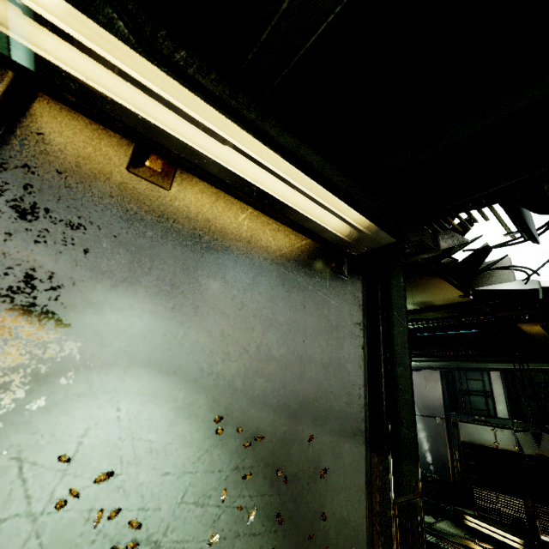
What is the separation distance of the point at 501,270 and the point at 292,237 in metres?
3.05

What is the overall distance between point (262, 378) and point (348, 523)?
2.37 feet

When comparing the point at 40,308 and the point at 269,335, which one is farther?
the point at 269,335

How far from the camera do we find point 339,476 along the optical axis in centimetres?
114

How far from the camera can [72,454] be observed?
2.12 feet

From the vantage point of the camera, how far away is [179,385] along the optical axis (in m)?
0.83

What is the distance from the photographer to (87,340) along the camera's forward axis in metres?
0.72

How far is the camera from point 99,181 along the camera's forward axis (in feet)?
2.71

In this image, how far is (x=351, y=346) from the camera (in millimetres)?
1396

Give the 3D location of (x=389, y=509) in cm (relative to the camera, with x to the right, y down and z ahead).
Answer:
(54, 110, 129)

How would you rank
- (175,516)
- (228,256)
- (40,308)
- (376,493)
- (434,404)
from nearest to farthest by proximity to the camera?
1. (40,308)
2. (175,516)
3. (228,256)
4. (376,493)
5. (434,404)

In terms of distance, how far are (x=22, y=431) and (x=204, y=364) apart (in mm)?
441

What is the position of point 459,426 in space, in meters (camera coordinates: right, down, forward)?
(6.54, 5.39, 9.72)

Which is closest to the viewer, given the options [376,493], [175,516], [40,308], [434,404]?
[40,308]

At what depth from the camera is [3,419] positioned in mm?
592

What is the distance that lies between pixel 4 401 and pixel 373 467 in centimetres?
141

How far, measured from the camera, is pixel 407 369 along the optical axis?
168 cm

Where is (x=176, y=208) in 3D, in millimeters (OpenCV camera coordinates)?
(-345, -230, 963)

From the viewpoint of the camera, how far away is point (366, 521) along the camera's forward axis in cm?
118

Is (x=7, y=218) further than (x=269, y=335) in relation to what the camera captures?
No

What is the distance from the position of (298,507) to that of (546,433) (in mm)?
11262

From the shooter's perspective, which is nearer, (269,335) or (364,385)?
(269,335)

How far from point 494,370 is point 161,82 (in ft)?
38.2
